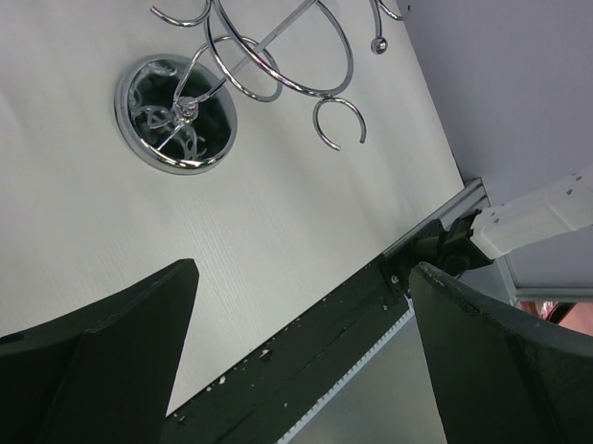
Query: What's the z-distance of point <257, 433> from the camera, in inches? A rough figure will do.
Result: 18
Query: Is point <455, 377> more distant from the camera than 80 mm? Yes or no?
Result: Yes
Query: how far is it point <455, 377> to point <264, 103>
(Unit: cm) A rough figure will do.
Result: 50
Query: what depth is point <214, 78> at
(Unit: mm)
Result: 487
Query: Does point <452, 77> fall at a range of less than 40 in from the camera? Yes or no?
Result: Yes
